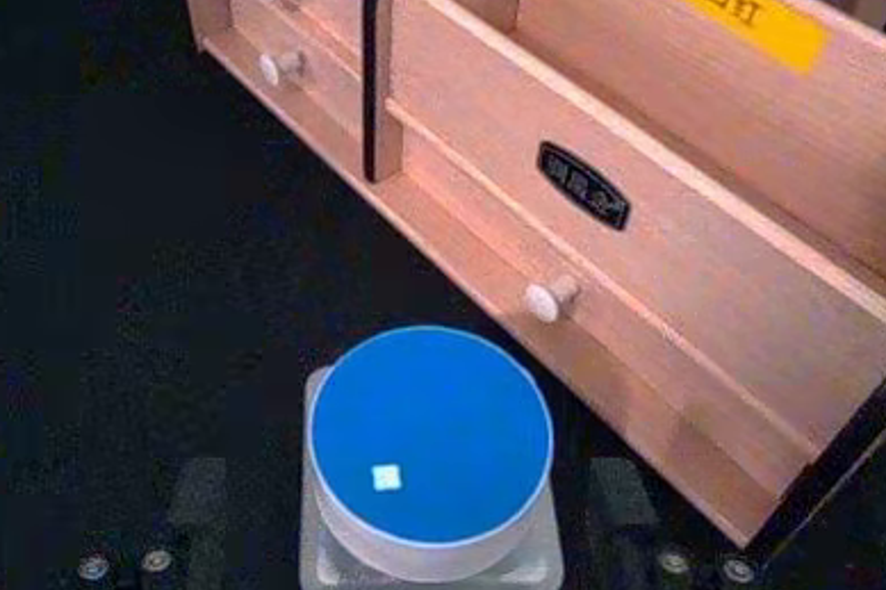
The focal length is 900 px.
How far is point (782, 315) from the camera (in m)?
0.193
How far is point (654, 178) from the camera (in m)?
0.206
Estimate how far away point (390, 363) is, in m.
0.208
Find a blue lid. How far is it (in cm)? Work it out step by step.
Position in the image: (429, 424)
Opposite edges: (310, 436), (552, 436)
Apparent span = 552 - 310 = 242 px
Physical span ≈ 5.3 cm
Depth = focal length · physical span / apparent span = 900 · 5.3 / 242 = 19.7 cm
